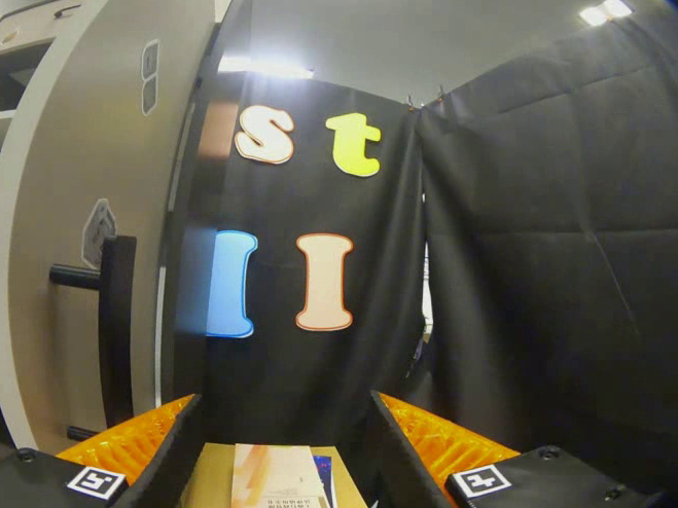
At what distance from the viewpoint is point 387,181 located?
43.88 inches

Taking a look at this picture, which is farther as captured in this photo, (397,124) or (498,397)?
(397,124)

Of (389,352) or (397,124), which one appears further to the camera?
(397,124)

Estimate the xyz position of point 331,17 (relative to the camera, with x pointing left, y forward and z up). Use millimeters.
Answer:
(-34, 1530, 1635)

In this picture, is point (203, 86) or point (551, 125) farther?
point (551, 125)

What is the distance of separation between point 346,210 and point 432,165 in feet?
1.17

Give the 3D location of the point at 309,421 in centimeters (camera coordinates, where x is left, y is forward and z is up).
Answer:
(7.5, 90.6, -59.2)

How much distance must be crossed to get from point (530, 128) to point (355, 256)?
66.8cm

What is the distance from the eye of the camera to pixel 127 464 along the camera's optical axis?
0.222ft

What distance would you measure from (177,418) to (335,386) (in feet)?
3.05

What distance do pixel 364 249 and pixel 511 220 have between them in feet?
1.56

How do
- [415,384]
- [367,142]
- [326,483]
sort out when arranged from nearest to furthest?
[326,483] < [415,384] < [367,142]

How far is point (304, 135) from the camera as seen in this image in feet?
3.28

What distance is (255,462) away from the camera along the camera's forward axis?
56.4cm

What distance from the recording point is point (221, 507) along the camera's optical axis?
1.584ft

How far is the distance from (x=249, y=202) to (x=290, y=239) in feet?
0.55

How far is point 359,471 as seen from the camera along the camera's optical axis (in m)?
0.92

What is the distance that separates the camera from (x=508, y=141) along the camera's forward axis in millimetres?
738

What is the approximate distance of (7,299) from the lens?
71mm

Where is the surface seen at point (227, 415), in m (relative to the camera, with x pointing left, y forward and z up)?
(0.295, 0.781, -0.518)

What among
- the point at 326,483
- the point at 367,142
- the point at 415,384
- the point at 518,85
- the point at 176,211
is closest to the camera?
the point at 176,211

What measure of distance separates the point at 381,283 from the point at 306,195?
38.3cm

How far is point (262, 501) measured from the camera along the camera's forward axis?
43.1 centimetres
